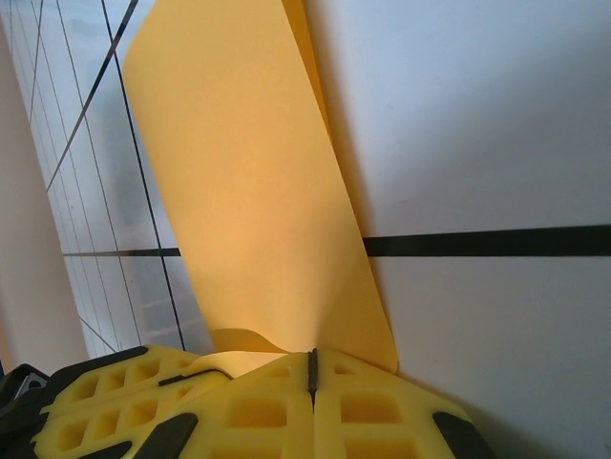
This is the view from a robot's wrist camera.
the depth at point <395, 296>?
about 7.4 centimetres

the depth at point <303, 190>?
about 8.8 centimetres

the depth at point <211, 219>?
about 12.9 centimetres

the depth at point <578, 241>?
about 4.8 centimetres

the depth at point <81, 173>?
about 31.3 centimetres

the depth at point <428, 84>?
about 6.0 centimetres

